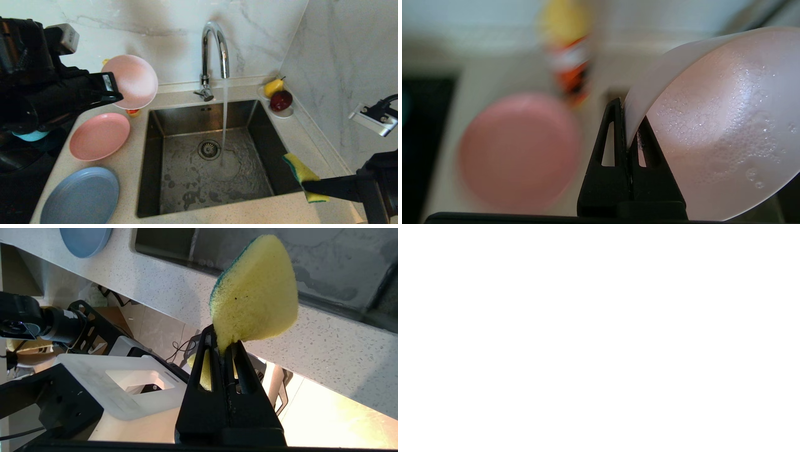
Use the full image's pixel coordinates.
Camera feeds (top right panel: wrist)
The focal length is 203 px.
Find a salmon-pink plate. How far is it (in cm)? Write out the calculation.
Location: (517, 149)
Edges: (458, 151), (578, 154)
Apparent size = √((578 − 458)² + (154 − 151)²) = 120 px
True size ≈ 20.7 cm
Depth = focal length × true size ÷ apparent size = 203 × 20.7 ÷ 120 = 35.0 cm
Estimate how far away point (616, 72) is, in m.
0.43
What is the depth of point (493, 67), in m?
0.43
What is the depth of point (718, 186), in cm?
17.2
